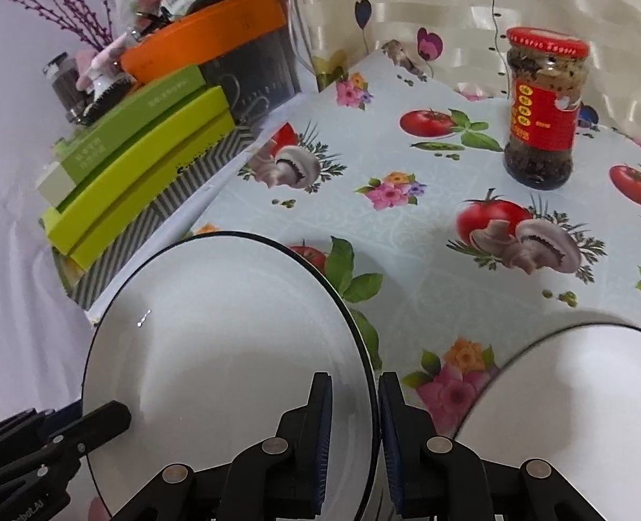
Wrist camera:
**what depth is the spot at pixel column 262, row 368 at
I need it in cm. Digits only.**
14.5

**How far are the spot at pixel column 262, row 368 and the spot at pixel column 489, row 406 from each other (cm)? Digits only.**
10.6

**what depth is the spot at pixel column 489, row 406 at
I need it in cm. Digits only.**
12.1

